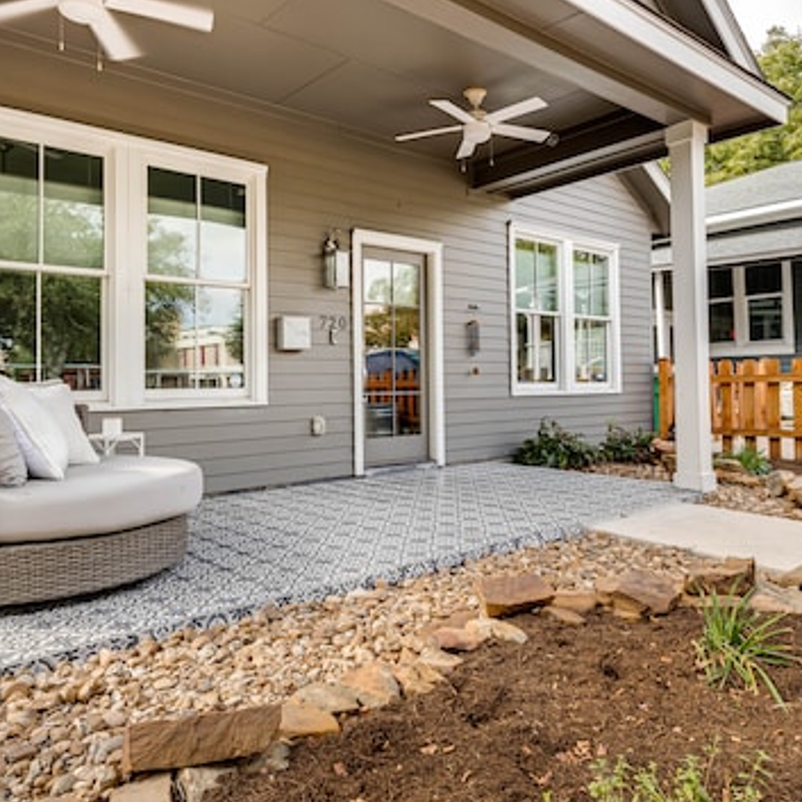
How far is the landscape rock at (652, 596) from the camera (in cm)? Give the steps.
Edge pixels: (617, 576), (678, 605)
Real span ≈ 23.7 cm
Span in pixels = √((678 − 617)² + (605 − 576)²) = 68 px
Focal length ≈ 670 px
Depth = focal length × real span / span in pixels = 670 × 23.7 / 68 = 233.5 cm
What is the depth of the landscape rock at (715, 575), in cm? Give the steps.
Edge pixels: (684, 576), (756, 577)
Real span ≈ 26.4 cm
Span in pixels = √((756 − 684)² + (577 − 576)²) = 72 px
Depth = focal length × real span / span in pixels = 670 × 26.4 / 72 = 245.7 cm
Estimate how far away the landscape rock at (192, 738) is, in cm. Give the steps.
Edge pixels: (123, 751), (280, 729)
Real span ≈ 34.0 cm
Span in pixels = √((280 − 123)² + (751 − 729)²) = 159 px
Depth = focal length × real span / span in pixels = 670 × 34.0 / 159 = 143.3 cm
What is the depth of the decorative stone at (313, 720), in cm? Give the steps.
Edge pixels: (278, 726), (340, 725)
Real span ≈ 14.6 cm
Span in pixels = √((340 − 278)² + (726 − 725)²) = 62 px
Depth = focal length × real span / span in pixels = 670 × 14.6 / 62 = 157.8 cm
